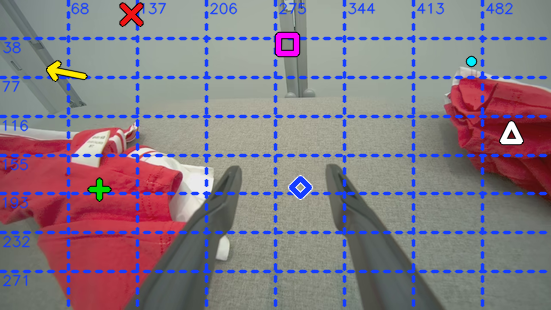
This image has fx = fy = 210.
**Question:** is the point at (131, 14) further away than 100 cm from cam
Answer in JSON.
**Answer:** {"value": false}

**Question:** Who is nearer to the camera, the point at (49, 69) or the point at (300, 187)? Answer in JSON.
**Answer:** {"value": "point at (300, 187)"}

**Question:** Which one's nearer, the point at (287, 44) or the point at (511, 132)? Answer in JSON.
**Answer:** {"value": "point at (511, 132)"}

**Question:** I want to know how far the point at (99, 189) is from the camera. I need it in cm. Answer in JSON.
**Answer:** {"value_cm": 16}

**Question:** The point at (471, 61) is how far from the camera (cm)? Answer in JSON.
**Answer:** {"value_cm": 53}

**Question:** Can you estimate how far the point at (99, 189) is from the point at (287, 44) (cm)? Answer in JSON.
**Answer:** {"value_cm": 58}

